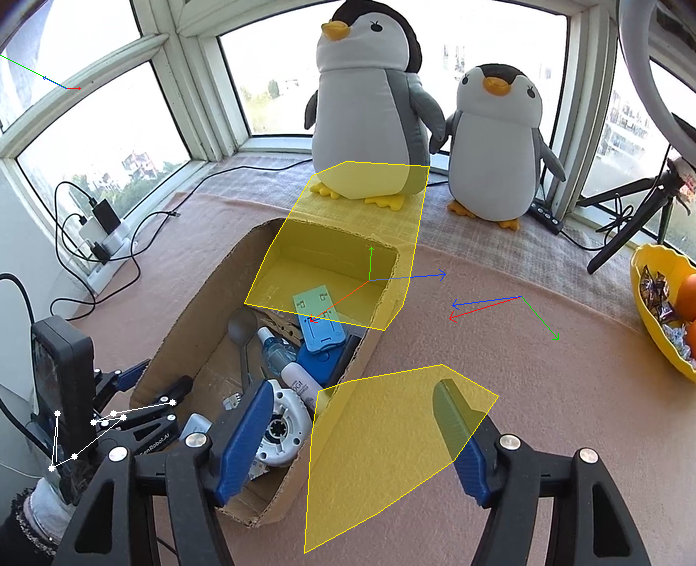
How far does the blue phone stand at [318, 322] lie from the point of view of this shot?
271 millimeters
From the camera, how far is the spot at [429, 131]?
360 millimeters
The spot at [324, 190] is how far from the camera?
440 millimeters
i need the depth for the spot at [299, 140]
560 millimeters
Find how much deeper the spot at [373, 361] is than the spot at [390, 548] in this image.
108 millimeters
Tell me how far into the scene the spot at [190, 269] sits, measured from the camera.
386 millimeters
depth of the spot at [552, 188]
340 millimeters
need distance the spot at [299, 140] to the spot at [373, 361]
496 millimeters
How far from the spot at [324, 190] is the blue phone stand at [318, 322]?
249 millimeters
